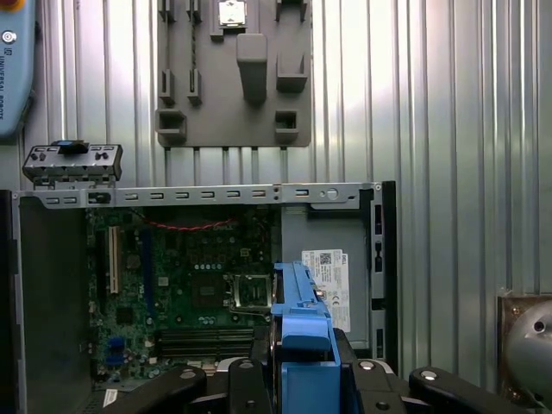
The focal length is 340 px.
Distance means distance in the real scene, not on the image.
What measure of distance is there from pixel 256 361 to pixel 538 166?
21.14 inches

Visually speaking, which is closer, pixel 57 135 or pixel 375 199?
pixel 375 199

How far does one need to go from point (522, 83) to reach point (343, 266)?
15.75 inches

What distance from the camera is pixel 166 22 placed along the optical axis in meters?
0.441

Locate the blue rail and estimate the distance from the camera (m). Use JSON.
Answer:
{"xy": [302, 315], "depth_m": 0.135}

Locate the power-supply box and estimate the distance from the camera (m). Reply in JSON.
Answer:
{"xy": [332, 260], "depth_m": 0.312}

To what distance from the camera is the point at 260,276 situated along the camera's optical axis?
0.446 meters

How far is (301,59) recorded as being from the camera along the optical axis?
18.12 inches

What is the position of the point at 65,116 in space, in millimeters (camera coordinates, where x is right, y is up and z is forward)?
(-287, 130, 459)

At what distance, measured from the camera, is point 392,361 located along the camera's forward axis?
304mm

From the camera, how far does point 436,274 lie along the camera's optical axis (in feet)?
1.550

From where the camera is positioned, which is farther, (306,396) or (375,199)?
(375,199)

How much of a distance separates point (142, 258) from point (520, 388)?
0.541 m

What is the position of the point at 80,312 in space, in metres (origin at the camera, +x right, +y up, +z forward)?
(-0.249, -0.129, 0.431)

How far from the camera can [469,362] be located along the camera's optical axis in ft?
1.558

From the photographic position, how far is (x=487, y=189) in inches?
18.63

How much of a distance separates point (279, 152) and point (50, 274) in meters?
0.303

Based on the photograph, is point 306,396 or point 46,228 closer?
point 306,396

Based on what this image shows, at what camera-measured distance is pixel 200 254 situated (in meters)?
0.449
